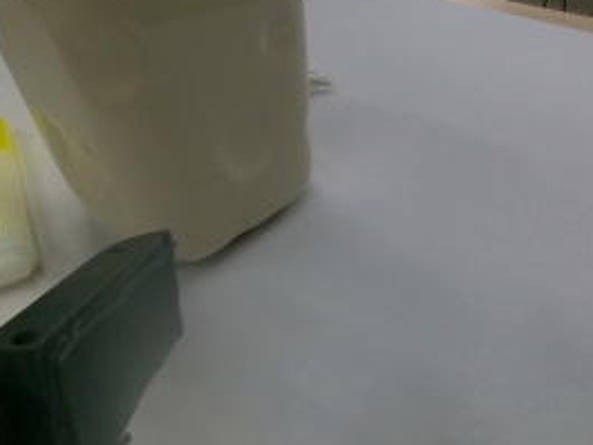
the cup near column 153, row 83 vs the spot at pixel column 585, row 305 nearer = The cup near column 153, row 83.
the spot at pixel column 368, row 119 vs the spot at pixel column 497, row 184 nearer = The spot at pixel column 497, row 184.
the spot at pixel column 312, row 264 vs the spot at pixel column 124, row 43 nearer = The spot at pixel column 124, row 43.
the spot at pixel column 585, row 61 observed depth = 30.1 centimeters.
